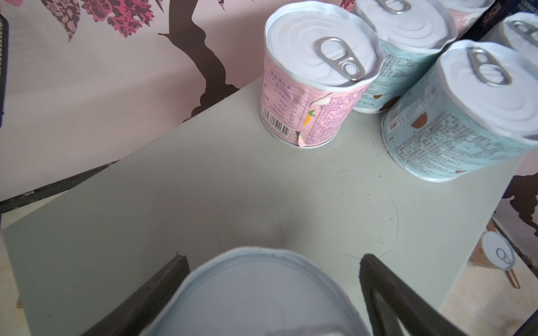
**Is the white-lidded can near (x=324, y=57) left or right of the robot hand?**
right

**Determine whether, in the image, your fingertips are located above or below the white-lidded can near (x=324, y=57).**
below

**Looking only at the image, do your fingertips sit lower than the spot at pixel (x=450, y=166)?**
yes

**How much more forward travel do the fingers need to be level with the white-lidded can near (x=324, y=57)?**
6.0 cm

